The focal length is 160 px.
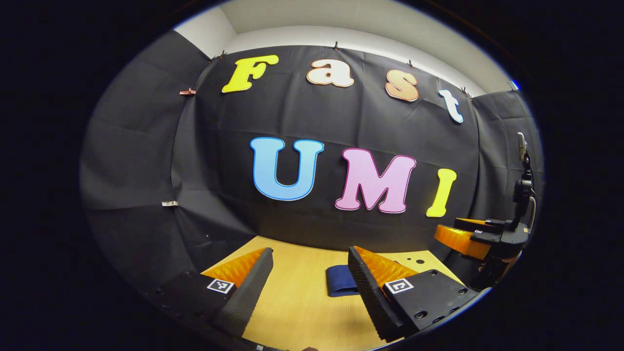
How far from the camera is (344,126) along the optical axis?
2.102 ft

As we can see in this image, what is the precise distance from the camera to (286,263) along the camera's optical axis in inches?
27.03

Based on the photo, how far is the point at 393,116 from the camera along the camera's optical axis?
2.009 ft

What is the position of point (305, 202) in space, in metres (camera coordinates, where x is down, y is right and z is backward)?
(0.133, -0.027, -0.732)

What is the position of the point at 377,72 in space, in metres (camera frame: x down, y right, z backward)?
(-0.616, 0.341, -0.577)

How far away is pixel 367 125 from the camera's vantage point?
63.0cm

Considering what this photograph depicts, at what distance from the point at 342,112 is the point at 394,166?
367 mm

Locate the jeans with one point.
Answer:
(340, 281)

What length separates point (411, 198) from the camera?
672mm

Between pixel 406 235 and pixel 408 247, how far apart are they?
0.414ft

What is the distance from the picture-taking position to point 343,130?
2.115 ft

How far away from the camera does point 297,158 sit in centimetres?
69.0

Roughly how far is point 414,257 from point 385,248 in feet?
0.770

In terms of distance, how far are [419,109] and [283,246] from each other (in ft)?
3.769

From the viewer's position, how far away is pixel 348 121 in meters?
0.636
